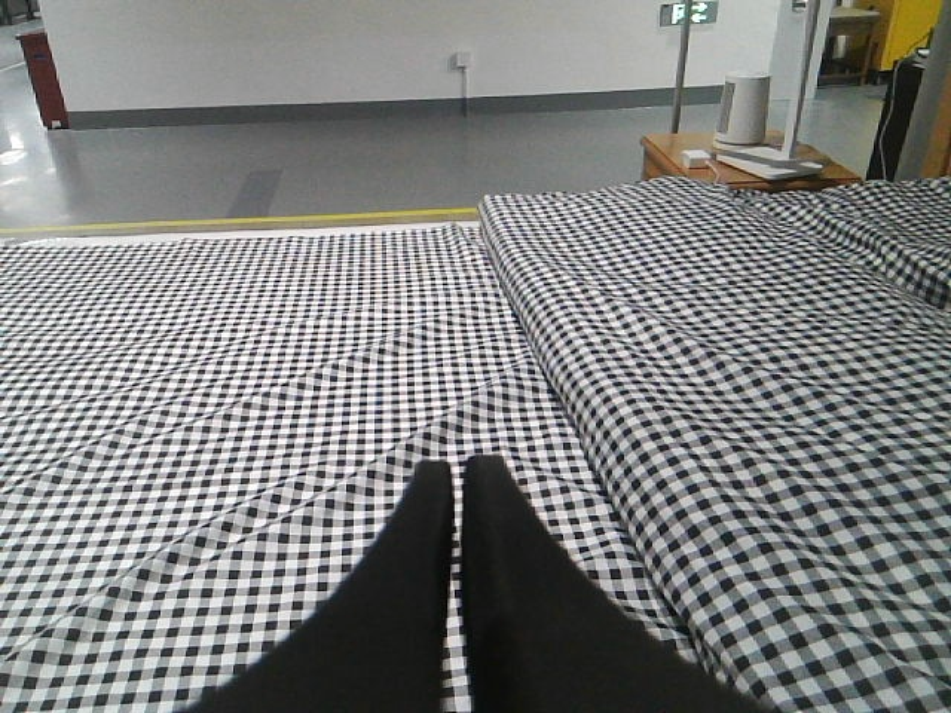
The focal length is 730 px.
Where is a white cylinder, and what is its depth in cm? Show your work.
Position in the image: (745, 104)
Endpoints: (738, 145), (747, 71)
Size in pixels = sqrt((747 - 738)^2 + (145 - 71)^2) = 75 px
True size ≈ 18.3 cm
Depth = focal length * true size / size in pixels = 730 * 18.3 / 75 = 178.1 cm
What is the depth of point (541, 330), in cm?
100.4
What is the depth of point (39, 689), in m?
0.585
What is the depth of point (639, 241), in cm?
119.3
